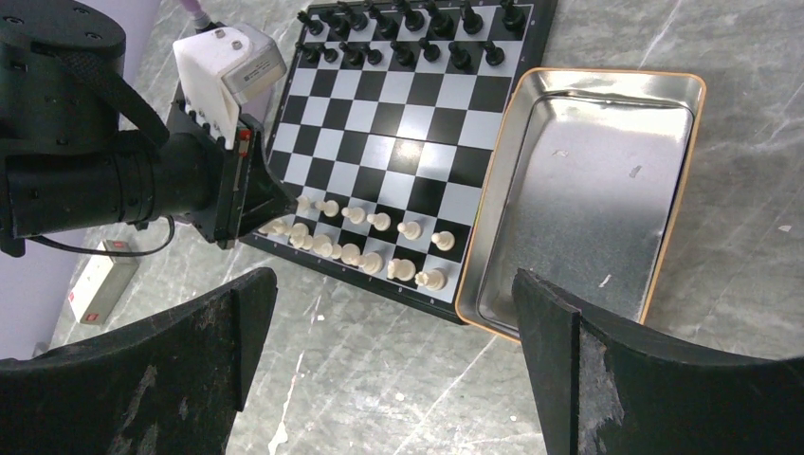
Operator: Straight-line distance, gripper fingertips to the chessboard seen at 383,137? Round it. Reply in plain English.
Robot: It's 0.26 metres.
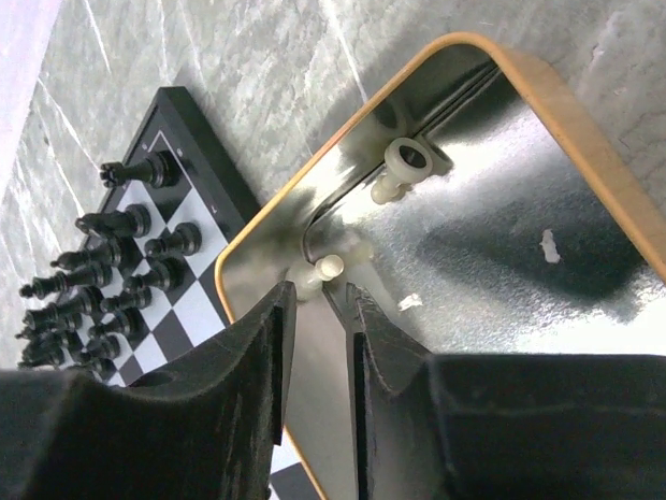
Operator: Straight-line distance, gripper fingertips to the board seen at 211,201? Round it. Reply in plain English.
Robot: It's 0.08 metres.
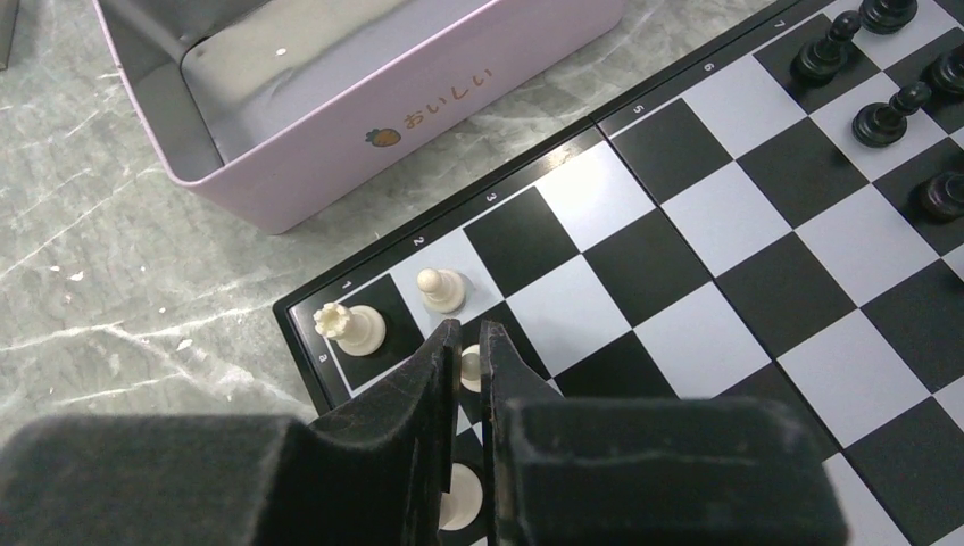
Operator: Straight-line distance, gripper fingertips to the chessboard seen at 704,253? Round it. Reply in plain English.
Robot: It's 0.09 metres.
